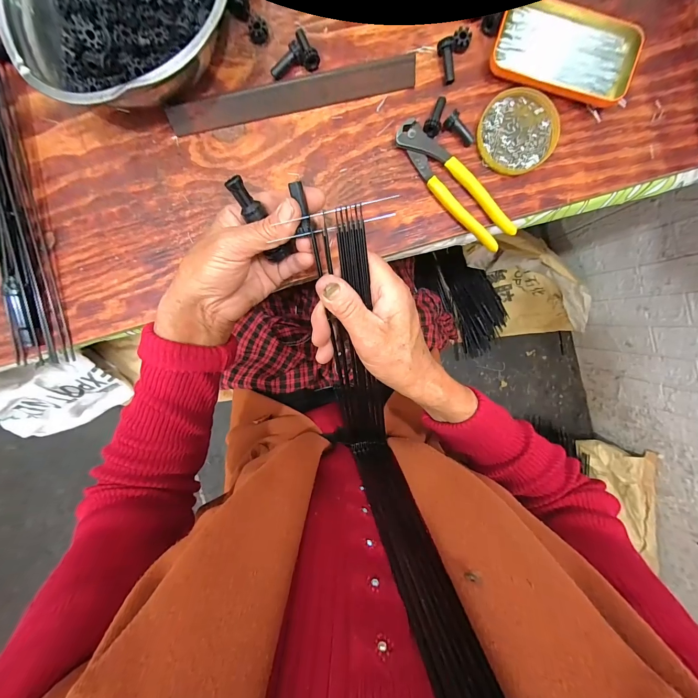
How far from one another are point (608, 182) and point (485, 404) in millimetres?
300

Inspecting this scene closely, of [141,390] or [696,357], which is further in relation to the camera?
[696,357]

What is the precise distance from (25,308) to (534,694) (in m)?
0.520

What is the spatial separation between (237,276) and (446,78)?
319mm

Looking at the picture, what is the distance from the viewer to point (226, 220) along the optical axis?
24.9cm

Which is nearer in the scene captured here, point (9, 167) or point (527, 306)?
point (9, 167)

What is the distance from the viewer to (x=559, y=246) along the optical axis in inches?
43.60

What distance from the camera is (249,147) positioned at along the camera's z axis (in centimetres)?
34.8

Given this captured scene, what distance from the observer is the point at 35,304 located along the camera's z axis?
354 mm

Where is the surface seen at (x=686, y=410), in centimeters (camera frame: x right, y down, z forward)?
(83.2, 15.1, 77.2)

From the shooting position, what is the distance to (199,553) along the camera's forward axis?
0.161 meters

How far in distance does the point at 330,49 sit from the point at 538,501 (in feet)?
1.659

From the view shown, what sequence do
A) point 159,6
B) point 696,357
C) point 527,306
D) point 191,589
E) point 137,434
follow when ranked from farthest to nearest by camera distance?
point 527,306 > point 696,357 > point 159,6 > point 137,434 > point 191,589

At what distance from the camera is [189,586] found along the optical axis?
0.479ft

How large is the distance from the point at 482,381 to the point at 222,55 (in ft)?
3.603

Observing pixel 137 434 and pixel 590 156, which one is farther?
pixel 590 156

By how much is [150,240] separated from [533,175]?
0.438 metres

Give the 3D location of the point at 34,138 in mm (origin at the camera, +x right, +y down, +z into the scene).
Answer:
(-350, -235, 349)

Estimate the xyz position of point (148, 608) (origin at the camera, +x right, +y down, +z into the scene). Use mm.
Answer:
(-89, 115, 139)

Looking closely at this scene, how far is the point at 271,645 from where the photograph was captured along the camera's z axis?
129mm

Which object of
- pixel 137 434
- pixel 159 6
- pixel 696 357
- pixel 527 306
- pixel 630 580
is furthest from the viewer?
pixel 527 306

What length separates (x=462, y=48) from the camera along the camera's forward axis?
0.335m

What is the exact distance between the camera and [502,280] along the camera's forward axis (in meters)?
1.088
